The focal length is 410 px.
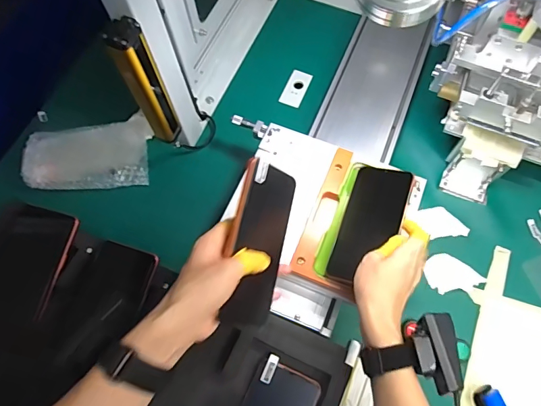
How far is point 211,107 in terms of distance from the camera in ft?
2.42

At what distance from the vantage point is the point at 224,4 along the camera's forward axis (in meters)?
0.68

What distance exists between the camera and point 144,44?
43.4 centimetres

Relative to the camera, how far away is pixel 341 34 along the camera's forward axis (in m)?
0.76

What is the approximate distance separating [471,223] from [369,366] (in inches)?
14.28

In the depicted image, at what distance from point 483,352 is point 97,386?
1.715 ft

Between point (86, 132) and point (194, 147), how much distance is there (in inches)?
6.97

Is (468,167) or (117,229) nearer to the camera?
(117,229)

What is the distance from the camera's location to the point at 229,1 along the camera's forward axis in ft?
2.25

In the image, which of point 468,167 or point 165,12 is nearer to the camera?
point 165,12

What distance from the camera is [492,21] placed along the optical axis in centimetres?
49.3

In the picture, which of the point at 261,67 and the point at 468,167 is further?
the point at 261,67

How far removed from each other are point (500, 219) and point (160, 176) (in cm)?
55.5

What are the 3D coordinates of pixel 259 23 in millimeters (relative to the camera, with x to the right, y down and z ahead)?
(-21, -351, 795)

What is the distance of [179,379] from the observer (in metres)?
0.47

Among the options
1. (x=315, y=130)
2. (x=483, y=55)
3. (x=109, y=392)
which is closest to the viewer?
(x=109, y=392)

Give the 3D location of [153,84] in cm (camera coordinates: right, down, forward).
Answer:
(-13.5, -13.8, 48.6)

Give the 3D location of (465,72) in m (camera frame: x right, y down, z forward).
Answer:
(0.276, -0.185, 0.559)

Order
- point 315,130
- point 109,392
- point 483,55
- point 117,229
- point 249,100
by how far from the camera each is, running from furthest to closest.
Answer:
point 249,100 → point 315,130 → point 117,229 → point 483,55 → point 109,392

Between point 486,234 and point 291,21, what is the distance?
1.713 feet

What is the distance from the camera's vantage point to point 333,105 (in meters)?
0.64

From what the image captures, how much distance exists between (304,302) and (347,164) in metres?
0.19

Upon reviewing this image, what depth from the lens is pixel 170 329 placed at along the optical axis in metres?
0.36
